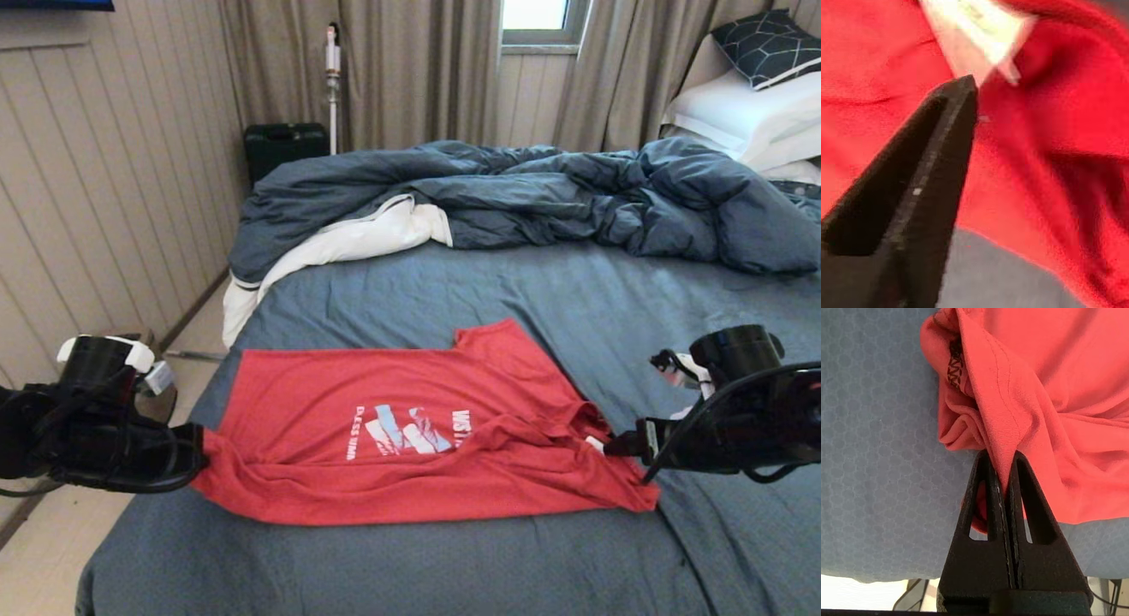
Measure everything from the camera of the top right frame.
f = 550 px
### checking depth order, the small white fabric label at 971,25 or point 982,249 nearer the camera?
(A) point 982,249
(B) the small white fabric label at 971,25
B

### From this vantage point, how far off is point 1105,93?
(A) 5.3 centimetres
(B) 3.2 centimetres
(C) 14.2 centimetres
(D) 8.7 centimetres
C

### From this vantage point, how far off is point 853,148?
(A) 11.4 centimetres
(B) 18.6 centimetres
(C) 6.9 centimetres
B

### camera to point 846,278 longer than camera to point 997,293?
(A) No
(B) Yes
A

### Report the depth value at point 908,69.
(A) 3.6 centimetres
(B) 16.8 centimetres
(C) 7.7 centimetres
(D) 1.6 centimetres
B

